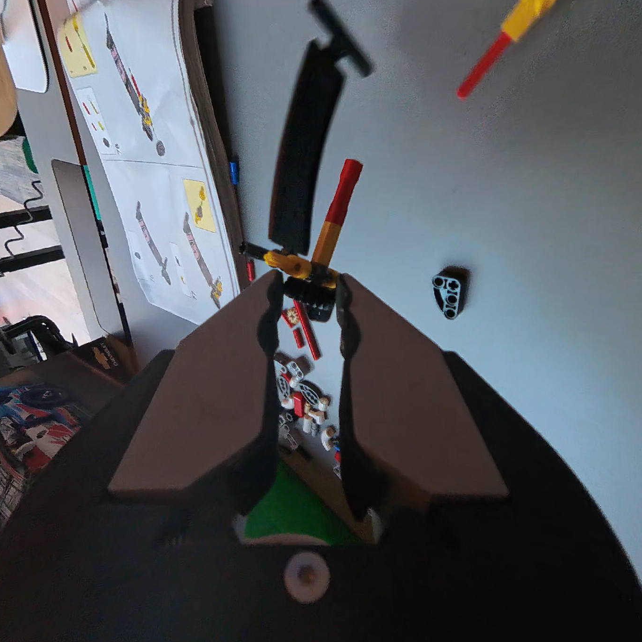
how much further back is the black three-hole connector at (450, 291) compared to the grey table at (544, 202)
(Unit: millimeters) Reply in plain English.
Estimated 34 mm.

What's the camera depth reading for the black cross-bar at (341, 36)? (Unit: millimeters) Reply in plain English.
Roughly 143 mm.

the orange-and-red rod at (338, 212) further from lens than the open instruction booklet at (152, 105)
no

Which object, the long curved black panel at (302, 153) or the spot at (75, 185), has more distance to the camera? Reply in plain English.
The farther one is the spot at (75, 185).

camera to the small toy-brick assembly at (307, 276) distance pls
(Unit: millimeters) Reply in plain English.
139 mm, roughly.

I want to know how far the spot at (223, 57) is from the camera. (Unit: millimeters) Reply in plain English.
239 mm from the camera.

